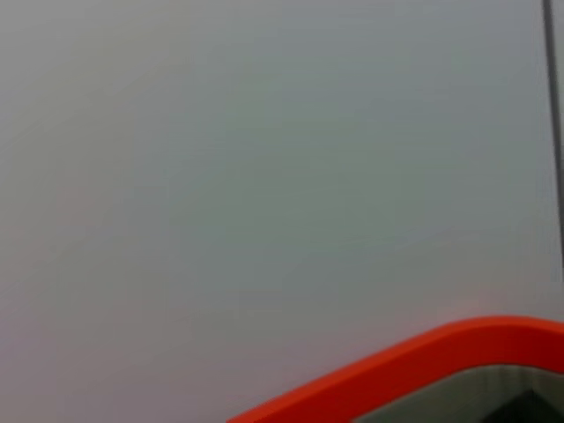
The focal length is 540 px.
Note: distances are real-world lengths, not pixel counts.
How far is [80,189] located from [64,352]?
0.227 ft

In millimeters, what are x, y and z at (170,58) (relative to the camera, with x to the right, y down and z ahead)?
(-42, -62, 216)

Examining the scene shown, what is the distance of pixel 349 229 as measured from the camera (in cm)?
25.4

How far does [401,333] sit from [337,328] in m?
0.03

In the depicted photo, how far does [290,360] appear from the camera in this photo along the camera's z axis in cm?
25.3

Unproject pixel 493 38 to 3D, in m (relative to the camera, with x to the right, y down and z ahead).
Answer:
(0.096, -0.078, 0.240)

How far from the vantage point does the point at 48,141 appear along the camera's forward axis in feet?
0.69

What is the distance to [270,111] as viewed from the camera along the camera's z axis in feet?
0.76

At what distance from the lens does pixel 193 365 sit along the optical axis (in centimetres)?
24.1

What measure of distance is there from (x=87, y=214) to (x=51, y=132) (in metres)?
0.04

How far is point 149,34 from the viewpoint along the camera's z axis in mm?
212

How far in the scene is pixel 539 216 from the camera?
25.6 cm

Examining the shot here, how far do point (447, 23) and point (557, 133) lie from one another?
0.07 m

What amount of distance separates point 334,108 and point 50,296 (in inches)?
5.68

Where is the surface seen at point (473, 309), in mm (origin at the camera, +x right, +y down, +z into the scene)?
(98, 47, 268)

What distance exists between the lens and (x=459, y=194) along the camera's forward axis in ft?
0.84

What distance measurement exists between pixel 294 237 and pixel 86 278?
0.09 m

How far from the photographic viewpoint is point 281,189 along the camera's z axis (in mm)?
240
